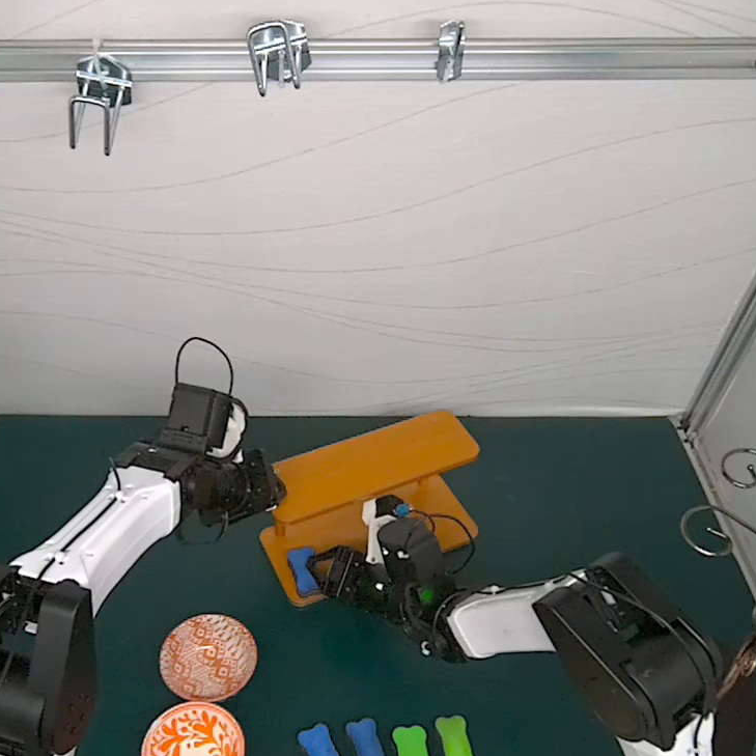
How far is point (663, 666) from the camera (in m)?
0.570
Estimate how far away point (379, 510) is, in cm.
96.9
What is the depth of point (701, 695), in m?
0.584
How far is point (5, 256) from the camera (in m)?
1.029
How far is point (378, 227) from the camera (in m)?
1.009
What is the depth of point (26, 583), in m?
0.551
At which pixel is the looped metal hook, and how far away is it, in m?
(280, 51), 0.783 m
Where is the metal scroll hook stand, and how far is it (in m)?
(709, 530), 0.690 m
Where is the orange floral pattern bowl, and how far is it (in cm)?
(193, 753), 87.9 cm
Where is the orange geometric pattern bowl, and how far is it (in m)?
(205, 656), 0.959 m
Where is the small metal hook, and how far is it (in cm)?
(448, 61), 79.2 cm
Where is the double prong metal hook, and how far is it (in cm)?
(109, 81), 79.7 cm
